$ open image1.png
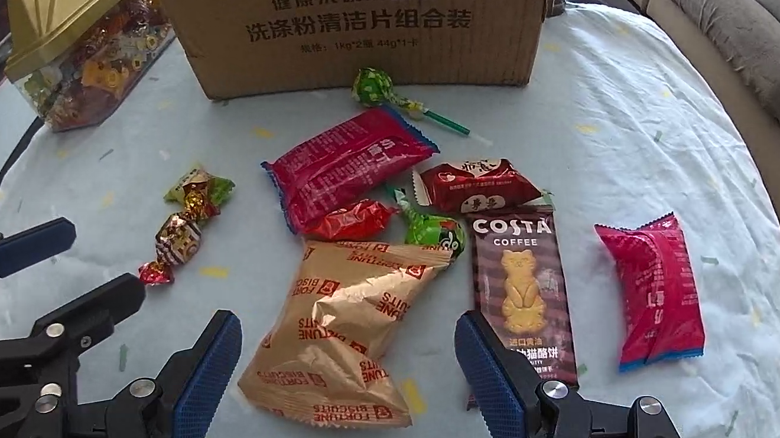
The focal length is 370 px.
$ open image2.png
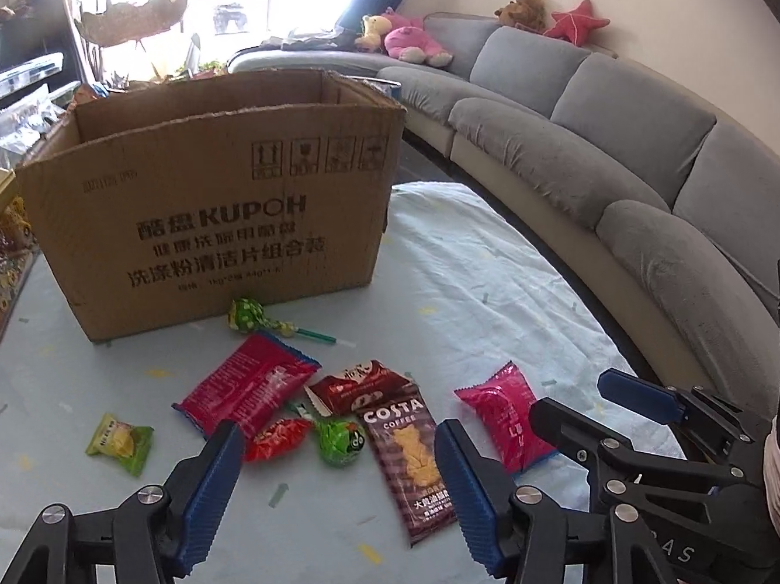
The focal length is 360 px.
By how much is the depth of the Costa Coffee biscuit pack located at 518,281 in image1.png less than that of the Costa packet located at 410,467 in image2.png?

4.7 centimetres

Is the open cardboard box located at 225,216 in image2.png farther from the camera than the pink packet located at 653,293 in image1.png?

yes

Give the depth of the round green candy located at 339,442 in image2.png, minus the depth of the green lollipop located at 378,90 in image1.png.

-2.8 centimetres

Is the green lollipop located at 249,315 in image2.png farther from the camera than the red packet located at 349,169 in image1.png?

yes

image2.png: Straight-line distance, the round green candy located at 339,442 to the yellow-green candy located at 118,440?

~12.7 centimetres

